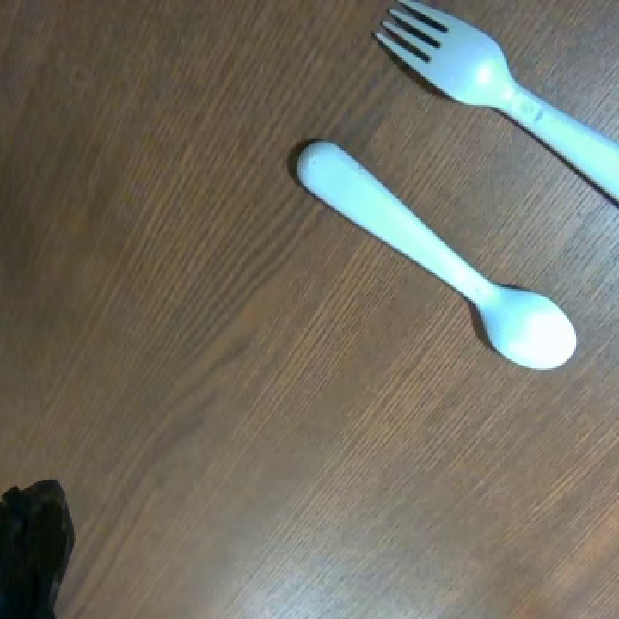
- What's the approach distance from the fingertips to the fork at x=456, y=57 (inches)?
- about 6.6 in
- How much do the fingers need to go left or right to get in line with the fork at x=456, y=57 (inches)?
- 1.8 in to the right
